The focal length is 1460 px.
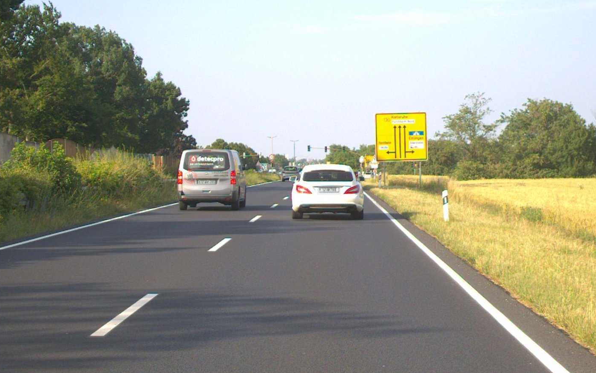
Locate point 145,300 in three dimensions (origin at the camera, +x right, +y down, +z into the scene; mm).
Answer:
(-1652, 1225, 15821)

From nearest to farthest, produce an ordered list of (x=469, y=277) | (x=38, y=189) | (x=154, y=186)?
(x=469, y=277) → (x=38, y=189) → (x=154, y=186)

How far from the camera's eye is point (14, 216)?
2851 centimetres

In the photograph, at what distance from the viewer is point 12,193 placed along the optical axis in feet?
106

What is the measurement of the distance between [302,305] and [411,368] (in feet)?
14.5

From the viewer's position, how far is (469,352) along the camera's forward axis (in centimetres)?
1168

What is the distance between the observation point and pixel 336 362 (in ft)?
36.3

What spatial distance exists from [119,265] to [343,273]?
3508 millimetres

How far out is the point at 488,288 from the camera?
57.2 ft

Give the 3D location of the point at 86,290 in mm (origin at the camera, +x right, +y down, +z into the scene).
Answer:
(-2467, 1199, 17094)

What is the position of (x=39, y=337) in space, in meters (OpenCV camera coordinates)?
(-2.24, 1.29, 12.69)

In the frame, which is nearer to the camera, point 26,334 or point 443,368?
point 443,368

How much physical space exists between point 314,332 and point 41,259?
981 centimetres

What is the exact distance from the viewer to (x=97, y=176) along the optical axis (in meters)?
45.4

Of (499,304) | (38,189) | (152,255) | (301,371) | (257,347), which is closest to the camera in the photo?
(301,371)

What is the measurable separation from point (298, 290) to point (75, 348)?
19.0 ft

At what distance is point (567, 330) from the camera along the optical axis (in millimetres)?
13241

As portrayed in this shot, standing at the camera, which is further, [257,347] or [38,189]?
[38,189]

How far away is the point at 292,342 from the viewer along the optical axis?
480 inches

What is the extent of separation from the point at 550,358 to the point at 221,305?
4904 mm

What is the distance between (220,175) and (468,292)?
26.6m

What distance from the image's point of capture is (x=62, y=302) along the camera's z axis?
15.7 m

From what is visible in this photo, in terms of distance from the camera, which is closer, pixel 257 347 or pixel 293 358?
pixel 293 358
